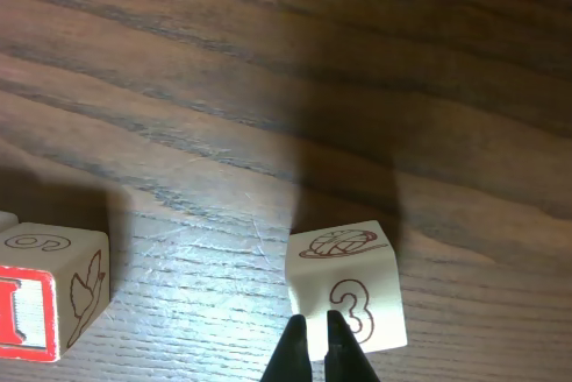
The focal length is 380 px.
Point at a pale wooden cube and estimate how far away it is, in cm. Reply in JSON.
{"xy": [345, 280], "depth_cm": 10.6}
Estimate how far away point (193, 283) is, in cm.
13.5
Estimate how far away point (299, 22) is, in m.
0.111
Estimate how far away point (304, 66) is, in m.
0.114
